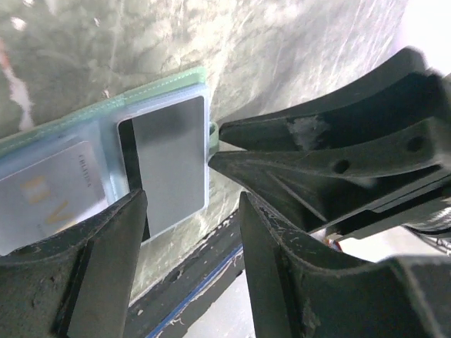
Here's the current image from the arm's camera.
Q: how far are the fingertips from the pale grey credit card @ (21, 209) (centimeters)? 8.1
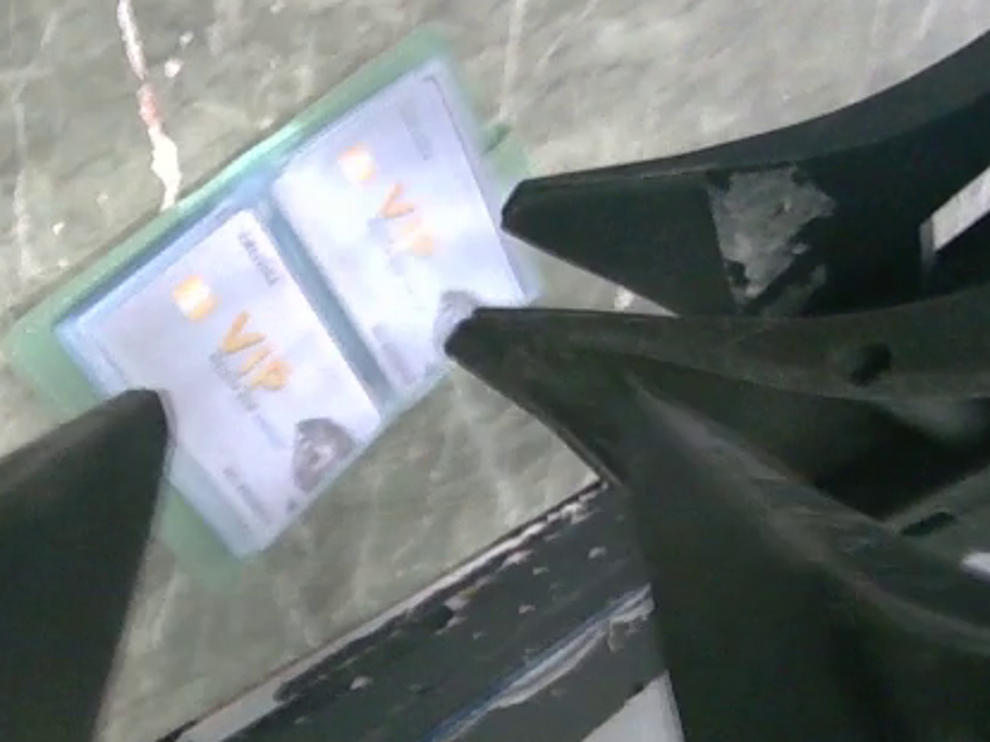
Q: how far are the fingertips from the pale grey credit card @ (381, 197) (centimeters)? 14.3
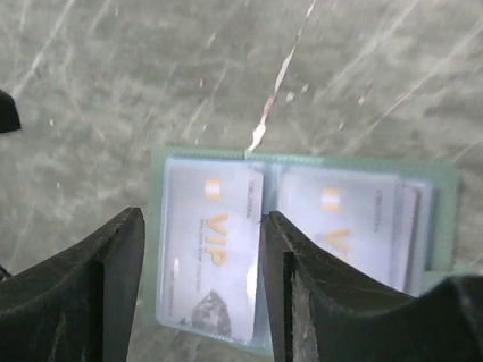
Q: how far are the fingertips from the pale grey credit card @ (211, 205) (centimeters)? 8.8
